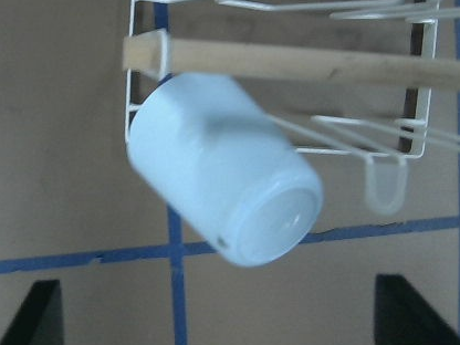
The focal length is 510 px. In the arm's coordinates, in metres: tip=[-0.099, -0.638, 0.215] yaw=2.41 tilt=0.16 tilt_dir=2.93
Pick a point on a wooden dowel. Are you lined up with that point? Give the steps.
Wooden dowel: pixel (244, 60)
Spot straight below the gripper: (174, 215)
Offset right in the image ≈ 0.023 m
Offset up in the image ≈ 0.073 m
Image right, in the arm's axes = (cos(yaw), sin(yaw)) = (cos(2.41), sin(2.41)) = (-0.744, 0.668)
Image up, in the arm's axes = (-sin(yaw), cos(yaw)) = (-0.668, -0.744)
Move = offset right * image right + offset up * image up = 0.023 * (-0.744, 0.668) + 0.073 * (-0.668, -0.744) = (-0.066, -0.039) m
Goal = tip + move = (-0.099, -0.638) + (-0.066, -0.039) = (-0.165, -0.677) m
Length of the move = sqrt((-0.066)^2 + (-0.039)^2) = 0.077 m
Lined up (within 0.02 m)? 0.077 >= 0.02, so no
